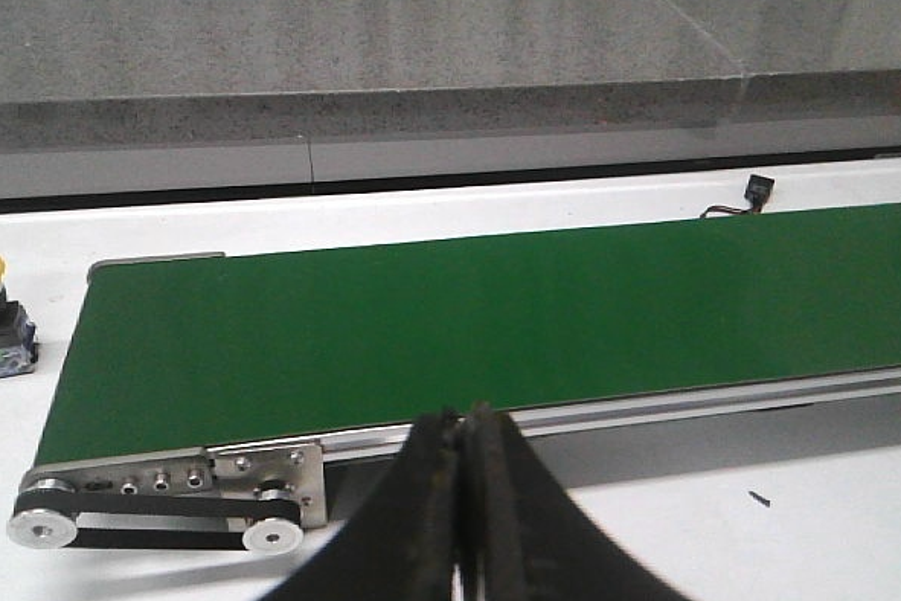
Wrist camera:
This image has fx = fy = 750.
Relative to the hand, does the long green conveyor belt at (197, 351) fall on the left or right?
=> left
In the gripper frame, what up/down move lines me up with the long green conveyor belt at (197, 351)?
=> 9.8 cm down
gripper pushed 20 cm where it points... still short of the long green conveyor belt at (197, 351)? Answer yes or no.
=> yes
